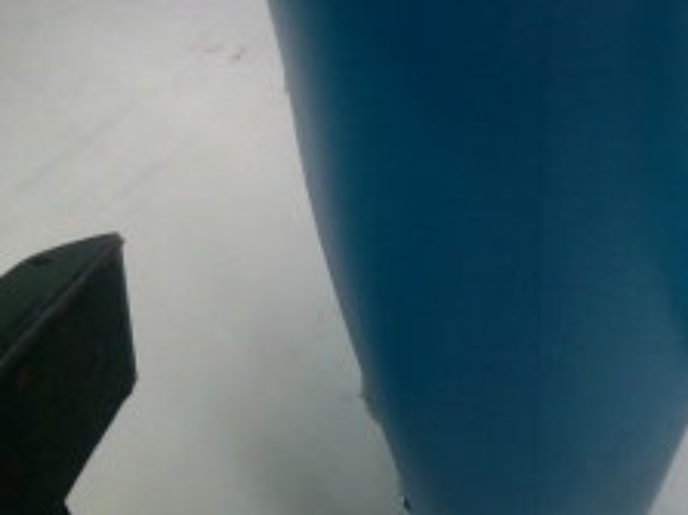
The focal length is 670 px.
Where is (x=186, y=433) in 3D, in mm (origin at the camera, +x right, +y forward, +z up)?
(-48, 210, -53)

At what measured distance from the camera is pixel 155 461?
0.21 m

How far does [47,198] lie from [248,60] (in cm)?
10.7

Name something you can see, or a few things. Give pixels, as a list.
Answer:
- blue bottle [532, 189]

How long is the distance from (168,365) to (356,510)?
3.16 inches

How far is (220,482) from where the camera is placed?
19.9cm

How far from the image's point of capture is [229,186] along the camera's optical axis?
10.42 inches

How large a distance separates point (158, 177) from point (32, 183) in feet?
0.20

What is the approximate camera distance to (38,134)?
1.028 feet

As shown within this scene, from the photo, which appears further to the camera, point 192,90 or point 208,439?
point 192,90

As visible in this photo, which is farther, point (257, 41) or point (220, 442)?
point (257, 41)

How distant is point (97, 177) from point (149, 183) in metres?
0.03

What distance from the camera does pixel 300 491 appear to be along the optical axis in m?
0.19

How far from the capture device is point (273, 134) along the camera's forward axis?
10.94 inches

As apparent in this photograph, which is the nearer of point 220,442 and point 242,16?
point 220,442

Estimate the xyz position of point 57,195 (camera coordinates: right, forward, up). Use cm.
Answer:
(-12.0, 28.6, 2.6)

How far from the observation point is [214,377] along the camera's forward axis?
219 mm

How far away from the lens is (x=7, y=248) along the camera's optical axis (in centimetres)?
27.5
